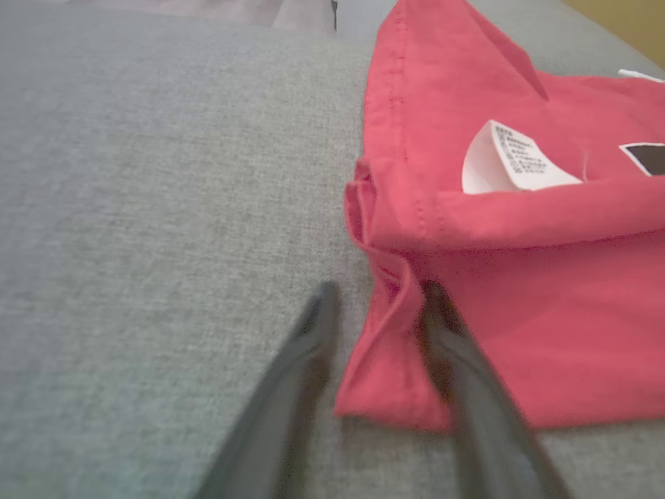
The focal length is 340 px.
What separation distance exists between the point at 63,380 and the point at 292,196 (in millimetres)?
77

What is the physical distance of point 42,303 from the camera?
0.280 feet

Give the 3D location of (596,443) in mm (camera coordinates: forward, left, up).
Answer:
(77, -69, -51)

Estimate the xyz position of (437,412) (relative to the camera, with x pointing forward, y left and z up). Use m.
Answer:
(0.074, -0.024, -0.037)

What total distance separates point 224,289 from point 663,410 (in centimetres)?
12.6

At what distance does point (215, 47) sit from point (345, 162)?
110 mm

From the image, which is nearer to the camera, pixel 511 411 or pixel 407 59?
pixel 511 411

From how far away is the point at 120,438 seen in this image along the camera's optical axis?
0.230ft

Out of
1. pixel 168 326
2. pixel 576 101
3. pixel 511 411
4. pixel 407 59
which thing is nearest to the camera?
pixel 511 411

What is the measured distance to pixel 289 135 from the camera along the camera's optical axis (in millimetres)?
143

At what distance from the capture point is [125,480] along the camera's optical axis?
0.216 ft

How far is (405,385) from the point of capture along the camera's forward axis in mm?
76

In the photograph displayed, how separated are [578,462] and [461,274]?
0.057m

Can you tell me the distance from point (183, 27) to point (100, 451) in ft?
0.694

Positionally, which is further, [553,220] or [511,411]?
[553,220]

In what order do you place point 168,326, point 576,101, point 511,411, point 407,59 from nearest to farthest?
point 511,411, point 168,326, point 407,59, point 576,101

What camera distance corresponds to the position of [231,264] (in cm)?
9.9

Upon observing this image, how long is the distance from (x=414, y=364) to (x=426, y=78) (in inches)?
5.27

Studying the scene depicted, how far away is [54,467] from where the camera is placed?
0.066 m

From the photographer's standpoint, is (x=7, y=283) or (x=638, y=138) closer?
(x=7, y=283)

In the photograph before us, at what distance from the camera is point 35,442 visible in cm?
6.8

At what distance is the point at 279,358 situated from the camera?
0.251 ft

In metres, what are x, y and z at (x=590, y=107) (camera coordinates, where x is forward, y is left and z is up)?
(0.192, -0.159, 0.089)
